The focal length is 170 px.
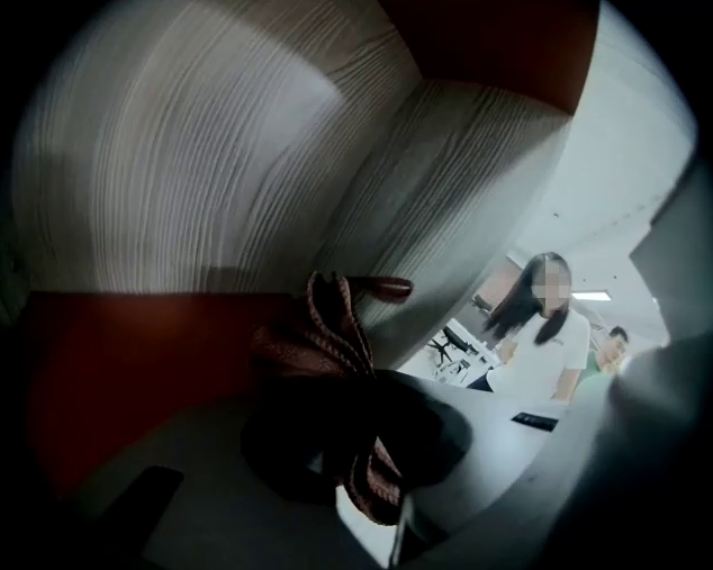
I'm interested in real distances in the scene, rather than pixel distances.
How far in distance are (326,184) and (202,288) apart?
14.2 centimetres

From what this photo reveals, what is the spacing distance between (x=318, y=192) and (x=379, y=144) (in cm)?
7.0

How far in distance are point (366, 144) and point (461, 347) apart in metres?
2.689

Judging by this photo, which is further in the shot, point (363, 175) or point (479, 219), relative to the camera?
point (363, 175)

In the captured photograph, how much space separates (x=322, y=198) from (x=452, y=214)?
103mm

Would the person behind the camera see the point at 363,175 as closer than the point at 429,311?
No

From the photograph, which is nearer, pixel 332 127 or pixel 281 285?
pixel 332 127

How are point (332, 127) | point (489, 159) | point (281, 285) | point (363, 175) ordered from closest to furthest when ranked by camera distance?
point (489, 159), point (332, 127), point (363, 175), point (281, 285)

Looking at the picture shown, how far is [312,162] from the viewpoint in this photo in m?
0.110

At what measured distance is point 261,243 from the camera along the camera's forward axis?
0.427 feet

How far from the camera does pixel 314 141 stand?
0.327 feet

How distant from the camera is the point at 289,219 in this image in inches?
5.18

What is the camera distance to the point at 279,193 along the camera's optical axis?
0.371 feet

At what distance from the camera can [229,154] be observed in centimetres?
7.4

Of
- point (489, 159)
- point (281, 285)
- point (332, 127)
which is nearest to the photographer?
point (489, 159)

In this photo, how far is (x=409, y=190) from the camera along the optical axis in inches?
4.32

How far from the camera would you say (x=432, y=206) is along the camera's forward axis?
0.101 m

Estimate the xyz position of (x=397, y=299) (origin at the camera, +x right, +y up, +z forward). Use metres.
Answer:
(0.028, -0.010, 0.112)

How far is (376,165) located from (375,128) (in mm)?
35

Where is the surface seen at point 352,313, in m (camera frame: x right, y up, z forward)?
(-0.002, -0.016, 0.097)

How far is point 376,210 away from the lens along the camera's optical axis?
126 millimetres

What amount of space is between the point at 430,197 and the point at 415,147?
0.047 m

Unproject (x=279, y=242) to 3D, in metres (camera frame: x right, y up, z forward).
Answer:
(-0.068, 0.038, 0.139)
